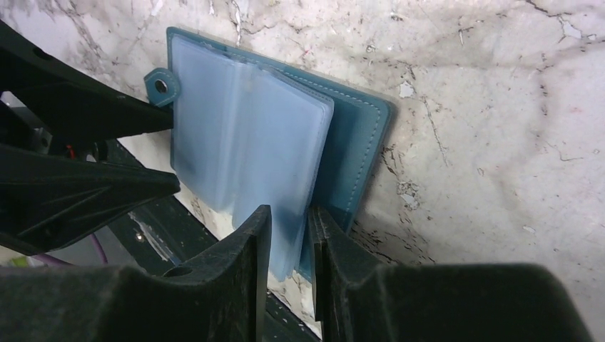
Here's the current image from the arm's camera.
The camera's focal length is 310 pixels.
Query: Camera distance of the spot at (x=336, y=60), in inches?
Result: Around 5.4 in.
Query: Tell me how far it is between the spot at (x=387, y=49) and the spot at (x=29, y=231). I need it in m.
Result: Around 0.195 m.
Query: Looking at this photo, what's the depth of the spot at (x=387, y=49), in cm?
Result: About 12.2 cm.
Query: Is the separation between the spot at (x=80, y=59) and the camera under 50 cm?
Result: Yes
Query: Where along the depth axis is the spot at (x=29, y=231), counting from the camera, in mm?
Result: Depth: 157 mm.
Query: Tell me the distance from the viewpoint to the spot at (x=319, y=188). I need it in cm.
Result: Estimated at 14.8 cm.
